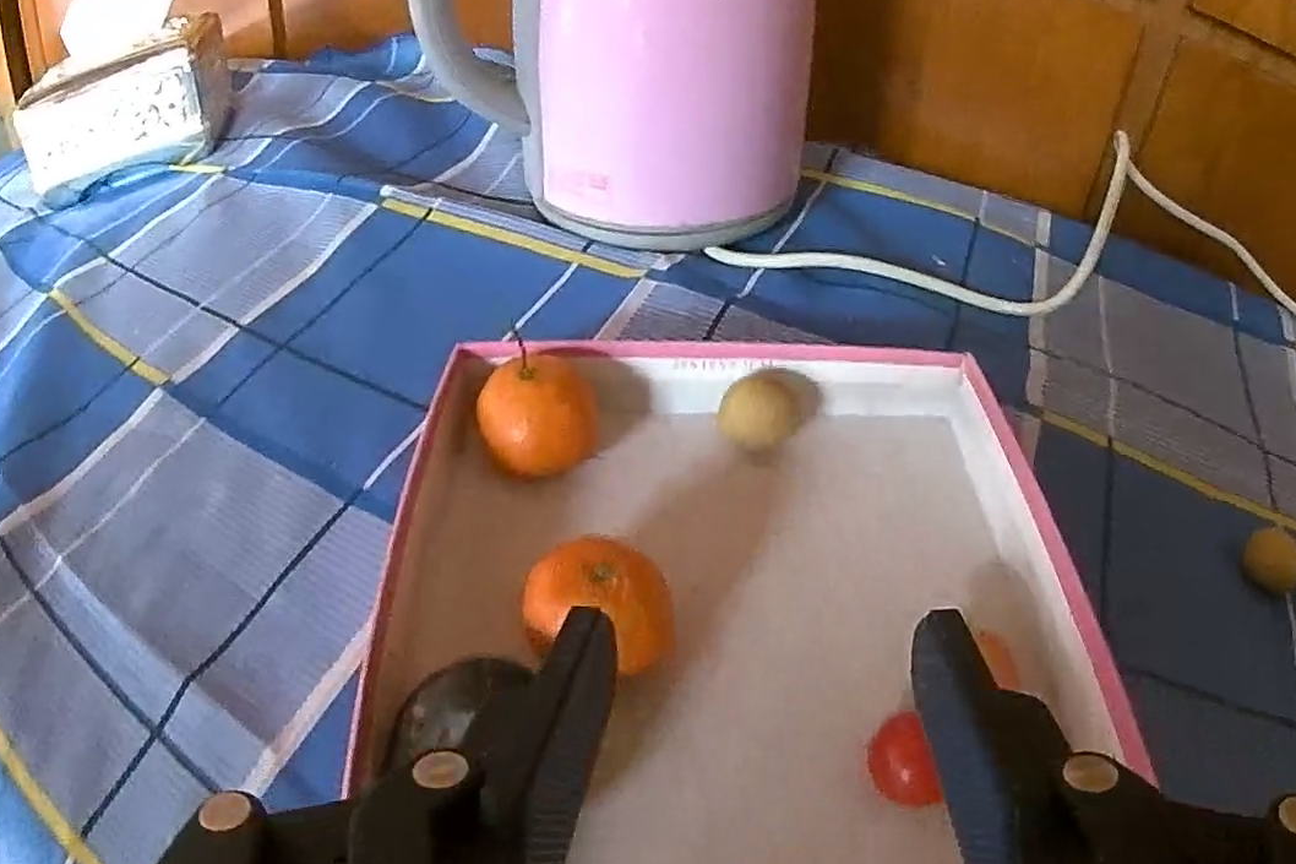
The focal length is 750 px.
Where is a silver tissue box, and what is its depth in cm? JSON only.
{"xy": [157, 101], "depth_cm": 37.8}
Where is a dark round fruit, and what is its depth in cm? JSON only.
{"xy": [450, 697], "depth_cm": 15.5}
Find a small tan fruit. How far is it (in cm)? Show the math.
Location: (756, 409)
Endpoints: (728, 438), (789, 385)
Apparent size = sqrt((789 - 728)^2 + (438 - 385)^2) = 81 px
True size ≈ 2.8 cm
Distance from the camera = focal length * true size / apparent size = 750 * 2.8 / 81 = 25.9 cm
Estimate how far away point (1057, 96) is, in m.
0.425
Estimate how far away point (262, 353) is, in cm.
28.1
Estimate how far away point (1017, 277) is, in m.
0.384
